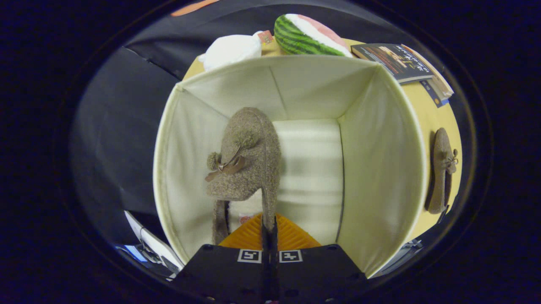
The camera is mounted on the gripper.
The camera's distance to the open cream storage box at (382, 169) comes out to 0.092 m.
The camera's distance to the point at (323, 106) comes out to 0.156 m.
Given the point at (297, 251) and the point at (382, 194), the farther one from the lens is the point at (382, 194).
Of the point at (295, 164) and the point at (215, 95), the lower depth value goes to the point at (215, 95).
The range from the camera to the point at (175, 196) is 0.106 m.
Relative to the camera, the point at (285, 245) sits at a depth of 0.077 m.
